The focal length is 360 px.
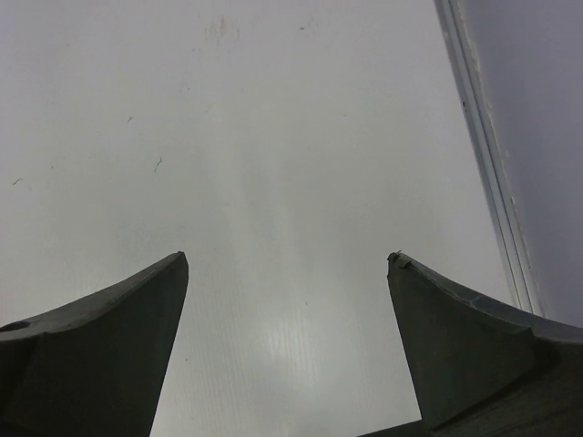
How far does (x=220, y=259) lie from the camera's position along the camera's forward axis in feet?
1.190

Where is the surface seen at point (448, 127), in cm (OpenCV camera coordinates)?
(18.9, -11.2, 42.5)

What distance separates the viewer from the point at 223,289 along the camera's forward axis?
0.358m

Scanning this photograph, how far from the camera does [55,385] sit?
0.214 feet

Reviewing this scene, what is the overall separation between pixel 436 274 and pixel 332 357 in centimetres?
27.4

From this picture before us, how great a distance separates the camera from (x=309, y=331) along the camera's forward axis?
14.27 inches

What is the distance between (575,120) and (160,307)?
447mm

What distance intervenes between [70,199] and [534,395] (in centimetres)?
39.6

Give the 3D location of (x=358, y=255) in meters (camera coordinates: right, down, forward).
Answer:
(0.072, 0.038, 0.383)

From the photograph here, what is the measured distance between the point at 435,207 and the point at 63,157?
1.322 feet

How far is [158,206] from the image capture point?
1.192 feet

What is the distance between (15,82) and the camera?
365 millimetres

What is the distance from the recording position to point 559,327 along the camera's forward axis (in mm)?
74

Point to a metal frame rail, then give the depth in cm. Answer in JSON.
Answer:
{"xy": [483, 155], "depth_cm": 44.3}

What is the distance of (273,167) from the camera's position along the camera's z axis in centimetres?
38.7

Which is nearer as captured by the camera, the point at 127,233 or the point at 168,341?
the point at 168,341

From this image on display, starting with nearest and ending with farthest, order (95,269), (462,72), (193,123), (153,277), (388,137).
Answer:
(153,277), (95,269), (193,123), (388,137), (462,72)

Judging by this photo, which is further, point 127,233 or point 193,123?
point 193,123
